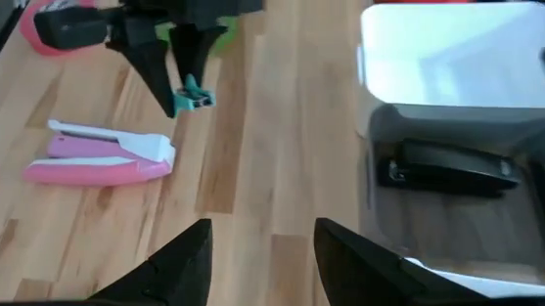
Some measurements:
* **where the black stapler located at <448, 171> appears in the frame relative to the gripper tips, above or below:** above
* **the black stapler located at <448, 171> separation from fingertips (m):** 0.277
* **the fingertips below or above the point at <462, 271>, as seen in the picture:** above
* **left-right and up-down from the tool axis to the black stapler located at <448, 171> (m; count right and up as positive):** (0.194, -0.047)
